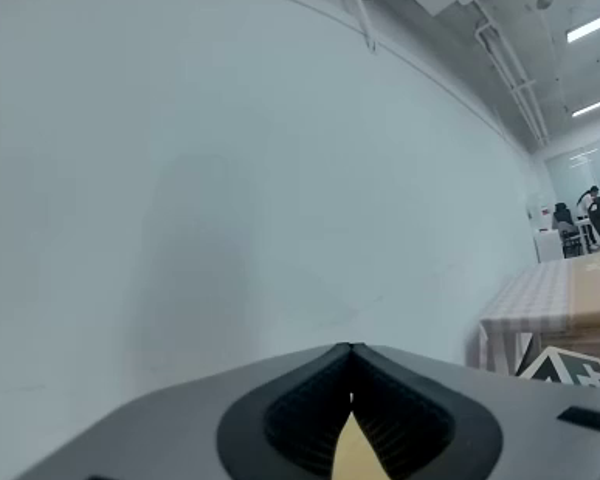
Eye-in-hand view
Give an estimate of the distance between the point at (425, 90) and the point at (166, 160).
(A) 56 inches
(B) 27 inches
(A) 56 inches
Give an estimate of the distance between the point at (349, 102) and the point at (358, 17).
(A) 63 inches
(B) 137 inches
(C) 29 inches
(C) 29 inches
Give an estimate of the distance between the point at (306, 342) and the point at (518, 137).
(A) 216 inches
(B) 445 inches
(A) 216 inches
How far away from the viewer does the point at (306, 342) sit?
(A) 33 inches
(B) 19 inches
(B) 19 inches
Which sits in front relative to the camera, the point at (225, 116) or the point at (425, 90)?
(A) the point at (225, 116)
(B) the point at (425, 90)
(A) the point at (225, 116)
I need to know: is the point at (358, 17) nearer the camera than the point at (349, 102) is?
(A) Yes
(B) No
(B) No
